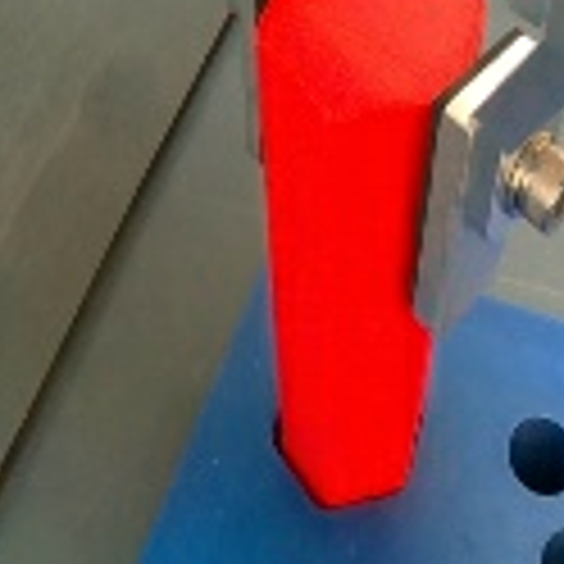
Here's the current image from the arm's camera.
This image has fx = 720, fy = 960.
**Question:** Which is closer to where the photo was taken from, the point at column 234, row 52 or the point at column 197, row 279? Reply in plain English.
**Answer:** Of the point at column 234, row 52 and the point at column 197, row 279, the lower depth value goes to the point at column 197, row 279.

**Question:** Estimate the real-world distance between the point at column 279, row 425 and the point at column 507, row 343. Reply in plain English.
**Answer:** distance from the point at column 279, row 425 to the point at column 507, row 343 is roughly 7.0 centimeters

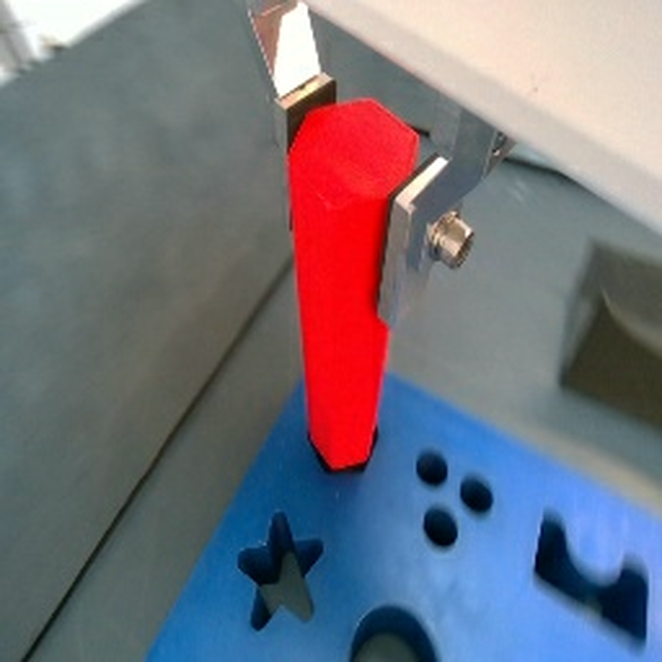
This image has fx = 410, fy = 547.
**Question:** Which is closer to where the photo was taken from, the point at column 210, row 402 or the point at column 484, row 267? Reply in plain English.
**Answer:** Of the point at column 210, row 402 and the point at column 484, row 267, the lower depth value goes to the point at column 210, row 402.

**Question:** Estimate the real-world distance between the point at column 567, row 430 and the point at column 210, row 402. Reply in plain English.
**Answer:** distance from the point at column 567, row 430 to the point at column 210, row 402 is roughly 27.6 centimeters

